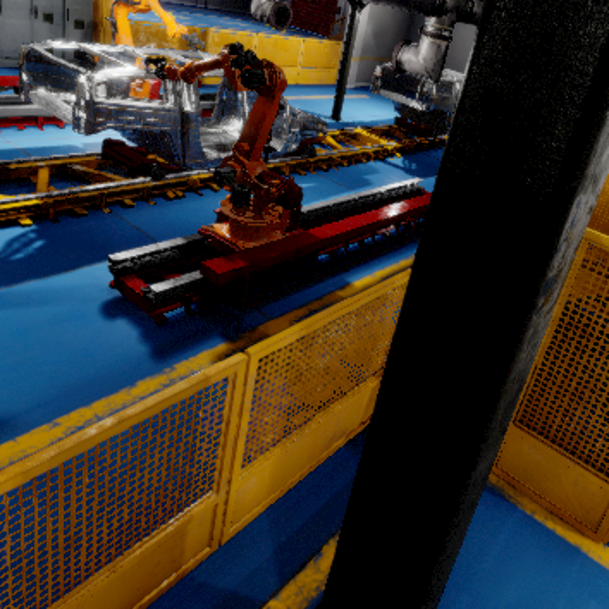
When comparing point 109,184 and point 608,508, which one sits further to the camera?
point 109,184

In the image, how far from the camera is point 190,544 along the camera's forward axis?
12.0 feet

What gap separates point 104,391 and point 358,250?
4.01 meters

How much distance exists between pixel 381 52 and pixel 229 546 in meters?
19.5

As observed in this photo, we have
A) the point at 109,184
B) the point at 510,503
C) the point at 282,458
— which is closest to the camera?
the point at 282,458

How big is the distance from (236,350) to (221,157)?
12.9 ft

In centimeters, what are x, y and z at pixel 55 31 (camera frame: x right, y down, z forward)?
(-577, -646, 1312)

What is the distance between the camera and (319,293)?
6.67m

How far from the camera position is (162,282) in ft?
18.6

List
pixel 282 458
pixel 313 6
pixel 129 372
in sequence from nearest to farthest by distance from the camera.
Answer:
1. pixel 282 458
2. pixel 129 372
3. pixel 313 6

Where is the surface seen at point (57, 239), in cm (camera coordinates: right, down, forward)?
(-279, -81, 683)

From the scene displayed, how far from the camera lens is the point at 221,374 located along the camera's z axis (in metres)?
2.99

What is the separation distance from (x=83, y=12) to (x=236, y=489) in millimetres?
13498

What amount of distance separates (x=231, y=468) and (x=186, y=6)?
1381 inches

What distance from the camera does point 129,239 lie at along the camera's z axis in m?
7.08

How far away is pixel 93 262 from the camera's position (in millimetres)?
6538

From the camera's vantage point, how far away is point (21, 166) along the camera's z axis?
25.9 ft

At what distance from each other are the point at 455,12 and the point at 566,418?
22.4 ft

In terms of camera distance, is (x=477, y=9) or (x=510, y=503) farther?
(x=477, y=9)

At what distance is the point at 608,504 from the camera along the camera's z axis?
160 inches

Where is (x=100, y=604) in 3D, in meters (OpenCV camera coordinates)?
(-0.98, 1.47, 3.25)

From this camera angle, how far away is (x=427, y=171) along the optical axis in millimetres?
11728

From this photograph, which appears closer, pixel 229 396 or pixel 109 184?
pixel 229 396
